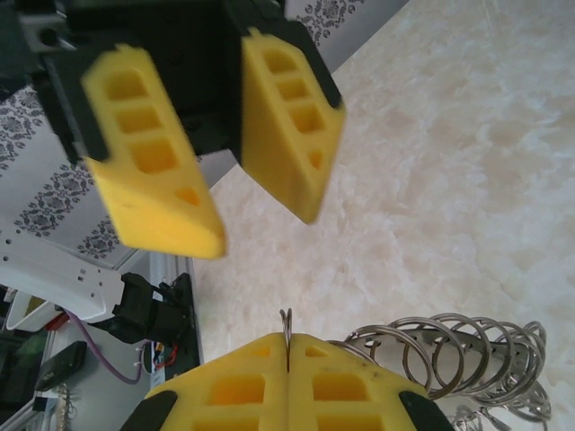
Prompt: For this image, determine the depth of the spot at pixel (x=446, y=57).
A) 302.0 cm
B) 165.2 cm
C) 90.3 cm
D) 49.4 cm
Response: D) 49.4 cm

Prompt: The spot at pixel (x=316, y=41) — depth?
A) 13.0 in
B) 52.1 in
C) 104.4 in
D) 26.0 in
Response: D) 26.0 in

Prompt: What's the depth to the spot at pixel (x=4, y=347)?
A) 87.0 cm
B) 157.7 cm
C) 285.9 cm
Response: C) 285.9 cm

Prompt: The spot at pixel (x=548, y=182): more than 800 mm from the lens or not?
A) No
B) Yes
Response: A) No

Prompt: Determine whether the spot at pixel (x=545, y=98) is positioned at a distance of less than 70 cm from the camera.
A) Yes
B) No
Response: A) Yes

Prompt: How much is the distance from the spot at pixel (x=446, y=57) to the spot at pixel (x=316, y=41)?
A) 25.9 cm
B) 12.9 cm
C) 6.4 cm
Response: A) 25.9 cm

